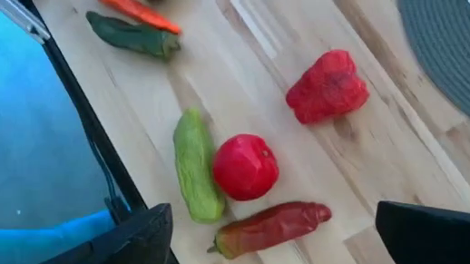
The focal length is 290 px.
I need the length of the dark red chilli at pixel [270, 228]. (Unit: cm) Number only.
12.9
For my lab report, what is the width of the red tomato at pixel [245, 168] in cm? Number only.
6.2
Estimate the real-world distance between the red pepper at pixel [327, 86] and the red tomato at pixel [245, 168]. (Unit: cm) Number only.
10.4
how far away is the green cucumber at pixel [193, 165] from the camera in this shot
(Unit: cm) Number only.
31.4
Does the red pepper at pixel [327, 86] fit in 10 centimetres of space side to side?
Yes.
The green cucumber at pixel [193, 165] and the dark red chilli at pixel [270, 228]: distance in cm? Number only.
10.4
